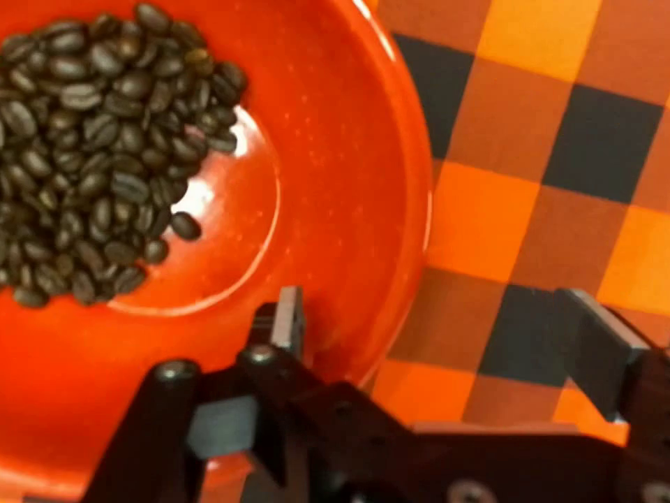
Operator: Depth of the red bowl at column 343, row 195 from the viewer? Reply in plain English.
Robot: About 6.5in.
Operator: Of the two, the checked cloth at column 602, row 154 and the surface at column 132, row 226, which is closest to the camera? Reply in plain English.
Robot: The nearer one is the surface at column 132, row 226.
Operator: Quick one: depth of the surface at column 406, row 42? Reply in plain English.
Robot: About 7.2in.
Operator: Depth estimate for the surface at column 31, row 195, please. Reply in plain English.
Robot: Somewhere near 6.4in.
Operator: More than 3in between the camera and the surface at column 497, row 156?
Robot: Yes
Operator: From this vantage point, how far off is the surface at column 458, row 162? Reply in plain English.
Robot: I'd say 7.7in.
